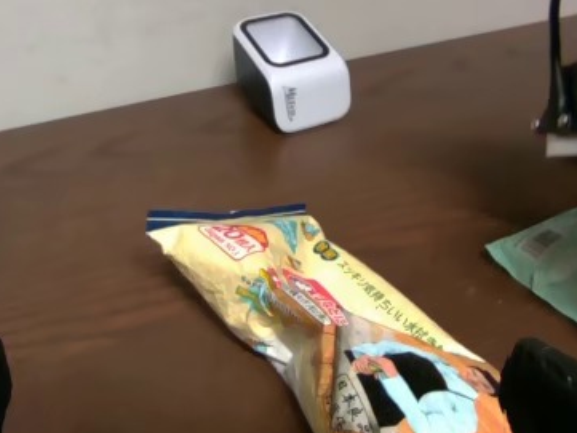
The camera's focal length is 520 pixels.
How far do I shift left or right to line up with the packet at [395, 389]? (in inches) Answer in a sentence. Relative to the jaws, the side-to-side position of the packet at [395, 389] is 2.2 inches to the right.
Is the gripper going to be short of the packet at [395, 389] even after moving 1 inch in the direction it points? yes
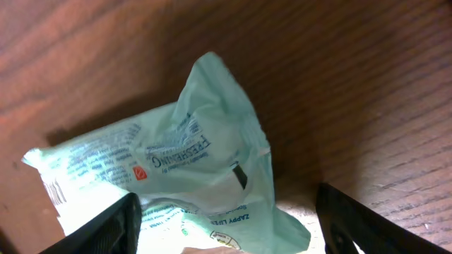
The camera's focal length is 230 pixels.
How far do I shift left or right to line up with the teal packet at [182, 154]? (in inches) Answer in a sentence. Relative to the jaws, the side-to-side position of the teal packet at [182, 154] is 0.6 inches to the left.
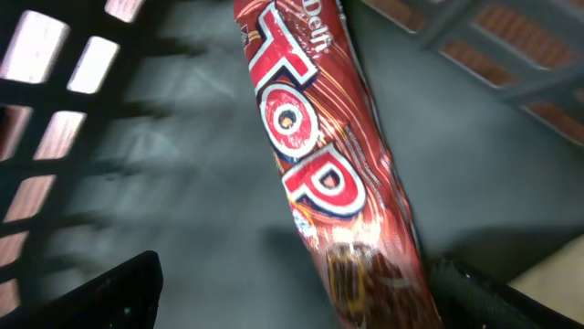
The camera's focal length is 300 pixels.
How far do I shift left or right to line up with the reddish packet at [348, 200]? (in inches) Answer in a sentence. Relative to the jaws, the side-to-side position of the reddish packet at [348, 200] is 0.9 inches to the right.
